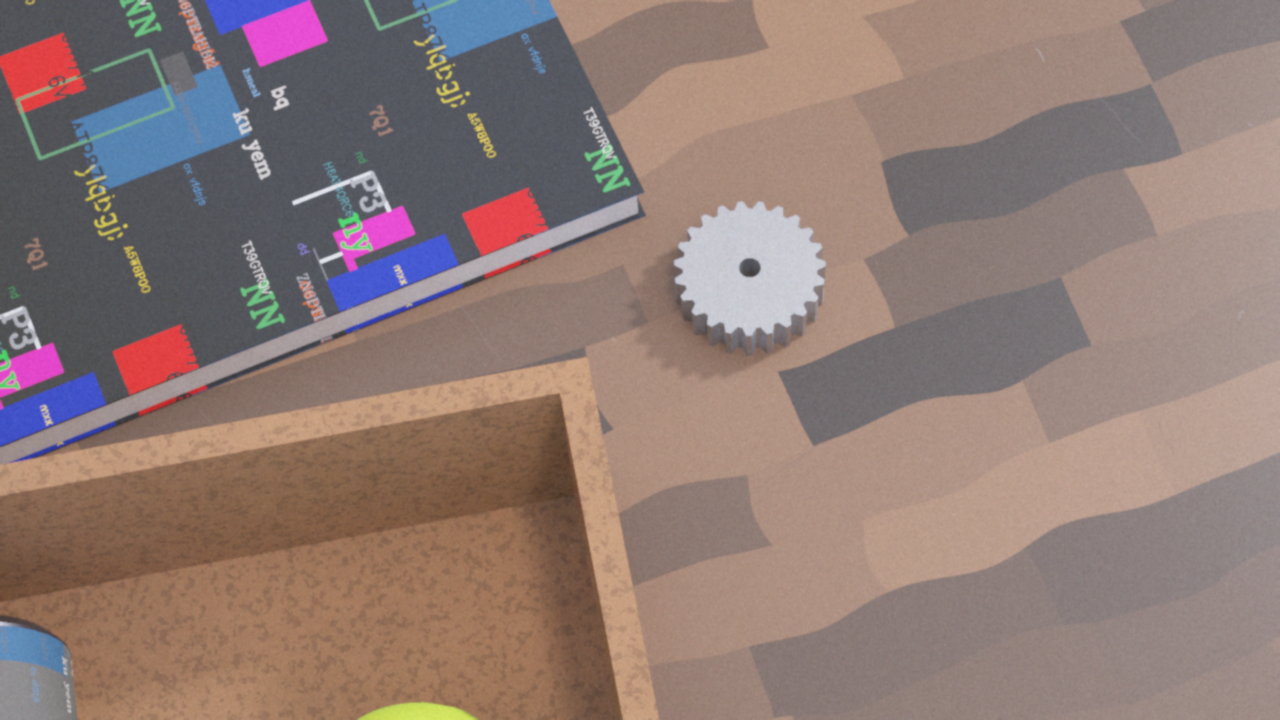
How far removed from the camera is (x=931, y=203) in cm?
89.7

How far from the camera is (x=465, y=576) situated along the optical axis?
2.774 ft

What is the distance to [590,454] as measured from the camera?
30.80 inches

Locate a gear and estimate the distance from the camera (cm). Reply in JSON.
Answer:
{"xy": [749, 278], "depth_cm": 87.2}

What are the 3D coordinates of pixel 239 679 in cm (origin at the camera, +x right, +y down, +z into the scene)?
(-11.6, 9.2, 83.4)

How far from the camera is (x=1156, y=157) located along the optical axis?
901 mm

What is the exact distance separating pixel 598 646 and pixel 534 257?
5.11 inches

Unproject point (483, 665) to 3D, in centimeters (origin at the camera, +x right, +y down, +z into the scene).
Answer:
(-4.5, 8.8, 83.3)

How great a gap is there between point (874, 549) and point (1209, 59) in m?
0.200

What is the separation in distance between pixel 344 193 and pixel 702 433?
13.3cm

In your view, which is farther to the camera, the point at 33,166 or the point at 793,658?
the point at 33,166

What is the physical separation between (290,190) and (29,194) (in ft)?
0.265

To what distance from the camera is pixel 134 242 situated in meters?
0.883

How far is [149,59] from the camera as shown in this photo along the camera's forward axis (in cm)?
91.1

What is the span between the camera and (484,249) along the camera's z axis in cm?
87.8

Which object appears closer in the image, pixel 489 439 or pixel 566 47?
pixel 489 439

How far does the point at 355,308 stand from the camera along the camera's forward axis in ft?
2.873
